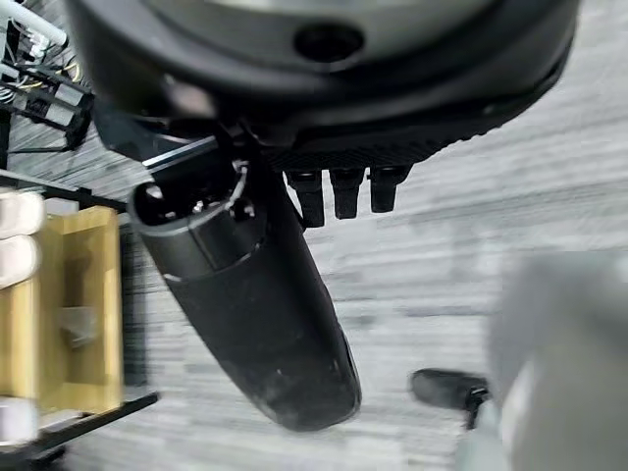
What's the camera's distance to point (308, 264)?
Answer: 7 centimetres
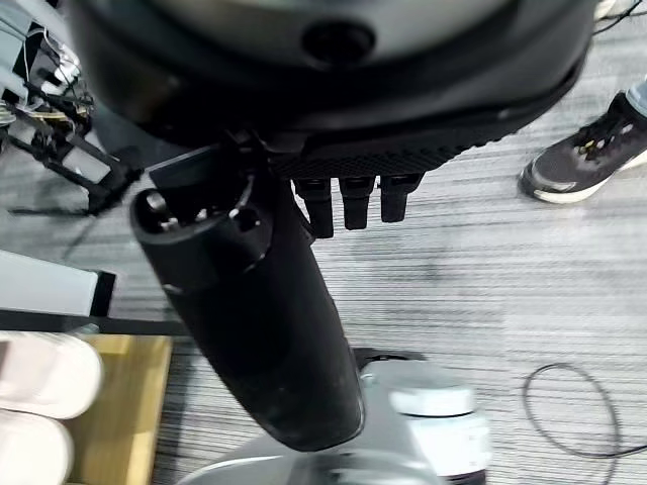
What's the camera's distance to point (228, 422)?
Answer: 61 centimetres
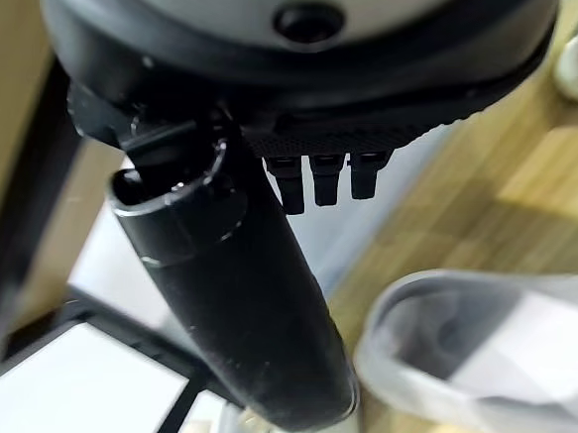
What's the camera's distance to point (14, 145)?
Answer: 21 centimetres
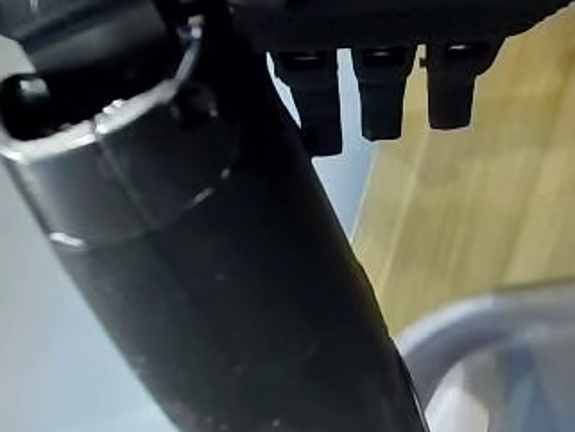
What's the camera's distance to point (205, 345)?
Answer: 7 centimetres
